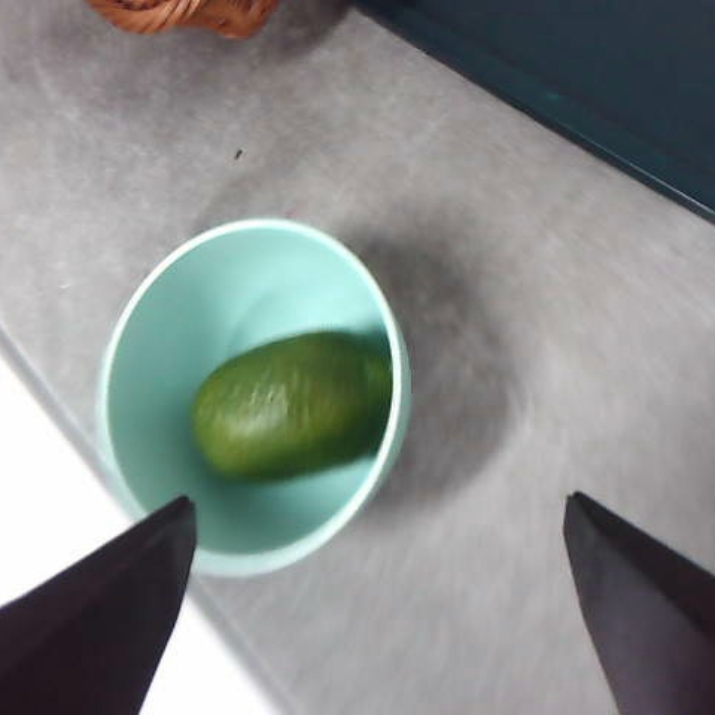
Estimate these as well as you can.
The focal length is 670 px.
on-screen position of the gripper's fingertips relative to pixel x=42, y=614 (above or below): Above.
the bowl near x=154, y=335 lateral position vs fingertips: Left by 9 cm.
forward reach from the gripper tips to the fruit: 11 cm.
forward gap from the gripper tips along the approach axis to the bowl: 14 cm.
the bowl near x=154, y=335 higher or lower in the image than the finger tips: Higher.
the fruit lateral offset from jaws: Left by 3 cm.
